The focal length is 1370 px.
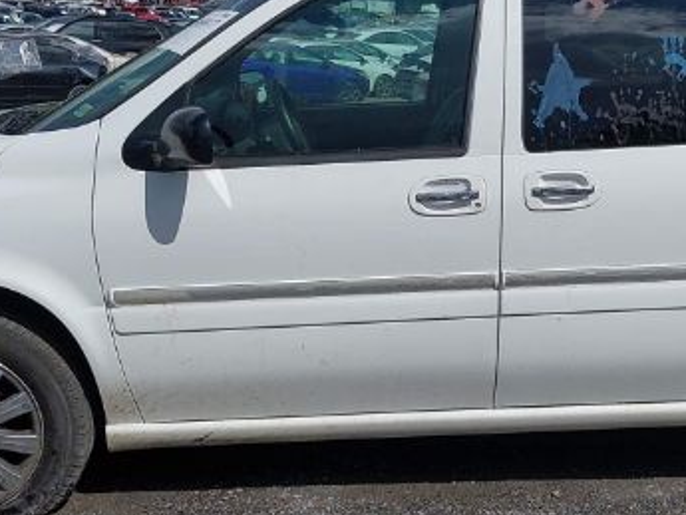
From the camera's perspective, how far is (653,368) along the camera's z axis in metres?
4.45

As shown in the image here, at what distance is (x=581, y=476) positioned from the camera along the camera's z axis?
4908mm

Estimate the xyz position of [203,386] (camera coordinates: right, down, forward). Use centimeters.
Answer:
(-44, 41, 448)

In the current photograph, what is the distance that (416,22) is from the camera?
4576mm

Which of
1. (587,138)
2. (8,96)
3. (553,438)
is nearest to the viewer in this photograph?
(587,138)

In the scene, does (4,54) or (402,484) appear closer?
(402,484)

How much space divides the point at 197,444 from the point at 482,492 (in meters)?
1.00

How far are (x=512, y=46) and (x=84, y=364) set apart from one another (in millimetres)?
1732

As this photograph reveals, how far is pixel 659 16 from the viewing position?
4.41m

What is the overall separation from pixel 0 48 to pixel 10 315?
740 inches

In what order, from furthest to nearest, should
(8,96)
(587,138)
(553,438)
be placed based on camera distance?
(8,96), (553,438), (587,138)

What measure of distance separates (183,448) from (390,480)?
80 centimetres

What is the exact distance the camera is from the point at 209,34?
4.58m

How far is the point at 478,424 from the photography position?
4542mm

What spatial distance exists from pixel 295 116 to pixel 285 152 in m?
0.14

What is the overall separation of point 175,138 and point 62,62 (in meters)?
18.8

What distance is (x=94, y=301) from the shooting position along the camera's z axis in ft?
14.5

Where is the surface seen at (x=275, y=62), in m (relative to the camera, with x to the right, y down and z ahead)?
(-0.22, -0.64, 4.56)

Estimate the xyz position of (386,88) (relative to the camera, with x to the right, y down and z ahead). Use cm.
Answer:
(15, -57, 459)

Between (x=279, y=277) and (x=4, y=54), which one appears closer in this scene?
(x=279, y=277)

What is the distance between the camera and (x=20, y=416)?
14.9 ft

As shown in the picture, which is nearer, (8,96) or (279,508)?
(279,508)

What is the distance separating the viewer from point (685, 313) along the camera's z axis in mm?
4387
